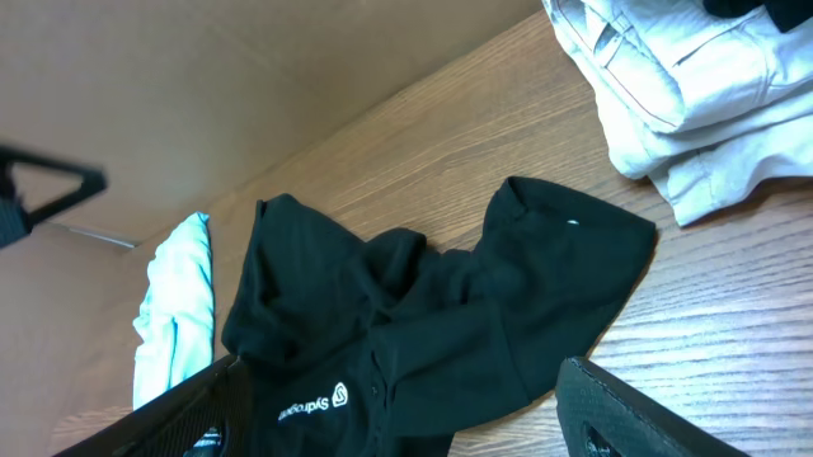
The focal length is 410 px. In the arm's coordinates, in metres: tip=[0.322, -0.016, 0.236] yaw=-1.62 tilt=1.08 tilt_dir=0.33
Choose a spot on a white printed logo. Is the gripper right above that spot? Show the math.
White printed logo: at (320, 404)
Going straight down, the gripper lands at: (616, 435)
Offset right in the picture ≈ -0.266 m
Offset up in the picture ≈ 0.035 m
Picture right, in the arm's axes = (cos(yaw), sin(yaw)) = (cos(-1.62), sin(-1.62)) = (-0.049, -0.999)
Picture up, in the arm's axes = (-sin(yaw), cos(yaw)) = (0.999, -0.049)
Move = offset right × picture right + offset up × picture up = -0.266 × (-0.049, -0.999) + 0.035 × (0.999, -0.049) = (0.048, 0.264) m
New position = tip + move = (0.322, -0.016) + (0.048, 0.264) = (0.370, 0.248) m
Length of the move = √(0.048² + 0.264²) = 0.268 m
Lined up (within 0.02 m)? 0.268 ≥ 0.02, so no
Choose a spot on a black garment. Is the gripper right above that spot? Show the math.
Black garment: at (422, 334)
Going straight down, the gripper lands at: (616, 435)
Offset right in the picture ≈ -0.114 m
Offset up in the picture ≈ 0.072 m
Picture right, in the arm's axes = (cos(yaw), sin(yaw)) = (cos(-1.62), sin(-1.62)) = (-0.049, -0.999)
Picture up, in the arm's axes = (-sin(yaw), cos(yaw)) = (0.999, -0.049)
Move = offset right × picture right + offset up × picture up = -0.114 × (-0.049, -0.999) + 0.072 × (0.999, -0.049) = (0.078, 0.110) m
New position = tip + move = (0.322, -0.016) + (0.078, 0.110) = (0.400, 0.094) m
Length of the move = √(0.078² + 0.110²) = 0.135 m
Lined up (within 0.02 m)? 0.135 ≥ 0.02, so no
